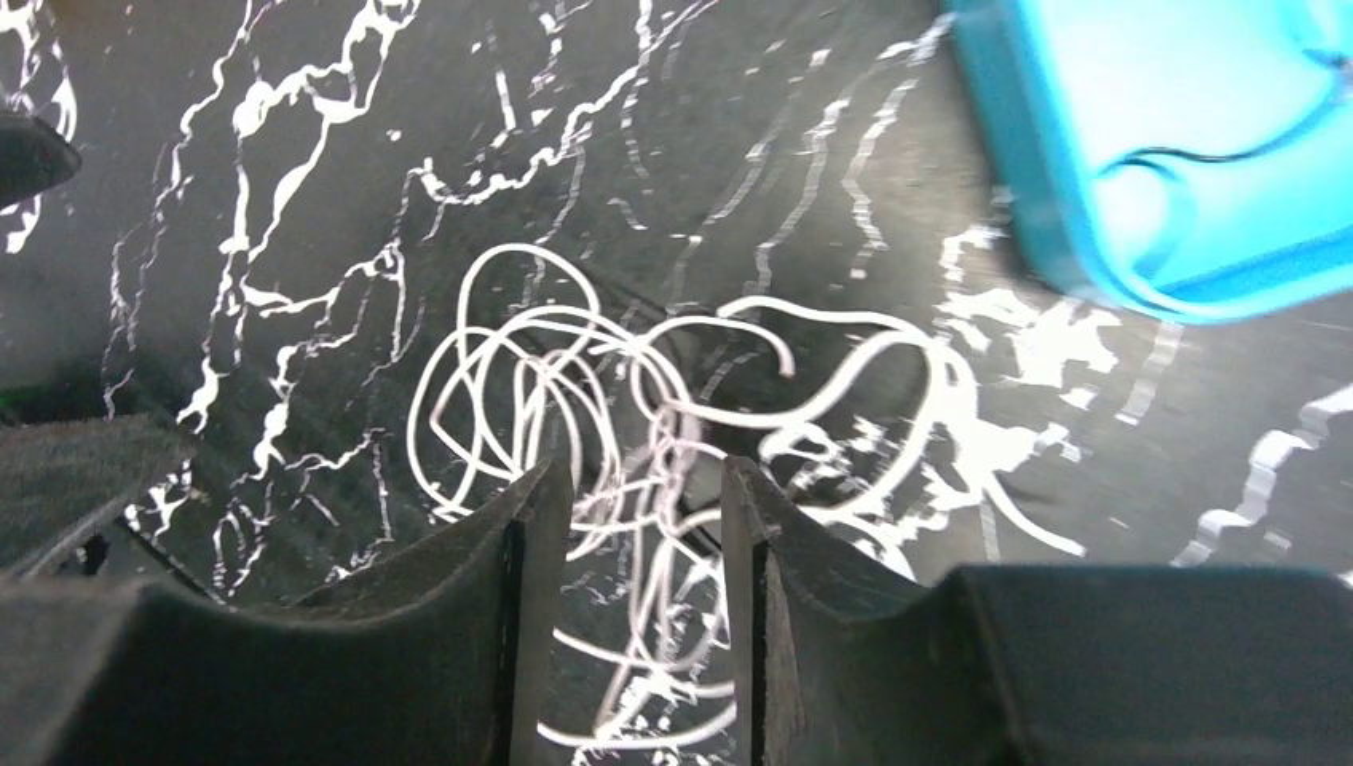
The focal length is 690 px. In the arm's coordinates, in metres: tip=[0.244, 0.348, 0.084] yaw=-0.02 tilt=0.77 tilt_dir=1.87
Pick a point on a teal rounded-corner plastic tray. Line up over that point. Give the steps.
Teal rounded-corner plastic tray: pixel (1167, 104)
Spot straight below the gripper: (713, 415)
Error right in the picture ≈ 0.113 m
Error up in the picture ≈ 0.082 m
Picture right, in the arm's axes = (cos(yaw), sin(yaw)) = (cos(-0.02), sin(-0.02)) = (1.000, -0.020)
Picture up, in the arm's axes = (-sin(yaw), cos(yaw)) = (0.020, 1.000)
Move = error right · picture right + error up · picture up = 0.113 · (1.000, -0.020) + 0.082 · (0.020, 1.000) = (0.115, 0.080) m
New position = tip + move = (0.244, 0.348) + (0.115, 0.080) = (0.359, 0.428) m
Length of the move = √(0.115² + 0.080²) = 0.140 m
Lined up to begin with (within 0.02 m)? 0.140 ≥ 0.02, so no
